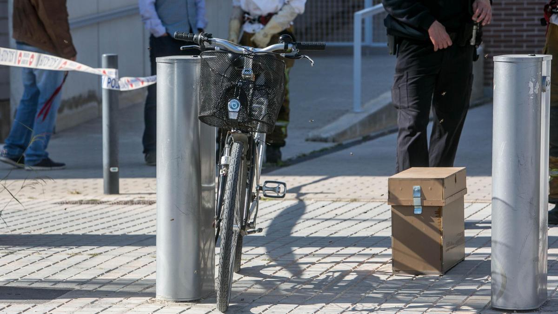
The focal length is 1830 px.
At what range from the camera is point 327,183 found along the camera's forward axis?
51.8 feet

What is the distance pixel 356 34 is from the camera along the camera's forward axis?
2300 centimetres

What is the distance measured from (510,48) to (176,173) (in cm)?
1991

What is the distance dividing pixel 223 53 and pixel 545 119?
59.2 inches

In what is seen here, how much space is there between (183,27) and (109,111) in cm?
305

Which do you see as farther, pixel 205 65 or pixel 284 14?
pixel 284 14

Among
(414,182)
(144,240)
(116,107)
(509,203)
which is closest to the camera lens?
(509,203)

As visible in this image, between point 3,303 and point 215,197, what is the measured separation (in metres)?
1.17

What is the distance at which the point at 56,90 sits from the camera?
1753cm

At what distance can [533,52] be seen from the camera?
2770 centimetres

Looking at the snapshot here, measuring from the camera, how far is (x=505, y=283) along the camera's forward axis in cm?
838

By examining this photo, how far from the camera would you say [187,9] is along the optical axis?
17.7 m

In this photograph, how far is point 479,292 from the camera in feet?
30.1

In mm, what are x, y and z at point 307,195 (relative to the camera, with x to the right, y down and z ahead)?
(226, 307, 14742)

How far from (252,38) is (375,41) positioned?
48.4 feet

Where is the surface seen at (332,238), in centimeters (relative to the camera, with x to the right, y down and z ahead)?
(34, 53, 1182)

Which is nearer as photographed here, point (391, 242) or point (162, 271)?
point (162, 271)

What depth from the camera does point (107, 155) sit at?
14.9m

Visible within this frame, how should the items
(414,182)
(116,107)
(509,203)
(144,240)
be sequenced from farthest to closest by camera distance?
(116,107) > (144,240) > (414,182) > (509,203)

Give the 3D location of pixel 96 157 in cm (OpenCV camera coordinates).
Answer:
(-189, 1, 1902)

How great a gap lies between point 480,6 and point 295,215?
2.49 meters

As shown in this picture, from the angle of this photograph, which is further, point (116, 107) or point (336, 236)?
point (116, 107)

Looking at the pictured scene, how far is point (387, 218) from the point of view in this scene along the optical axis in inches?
511
